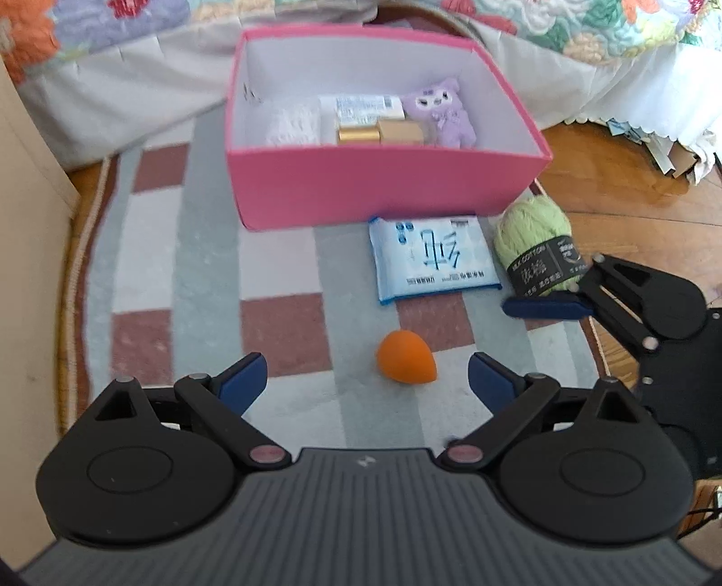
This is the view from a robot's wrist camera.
Work out how far the checked rug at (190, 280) is from the green yarn ball at (533, 240). Give it in cm. Reply in plain English.
Straight-line distance, the checked rug to the green yarn ball: 31.2 cm.
Work out how far the labelled packet at (366, 111) is from the blue wipes pack at (433, 262). Give it in cm. Reply in plain English.
Straight-line distance, the labelled packet to the blue wipes pack: 19.2 cm.
Work out how far the pink box at (361, 189) is from the purple plush at (440, 113). Give it in cm. Reply in plain English.
Straight-line distance, the pink box to the purple plush: 17.6 cm.
Tell me if the orange egg-shaped sponge would slide into a 2 cm opening without touching the sides.
No.
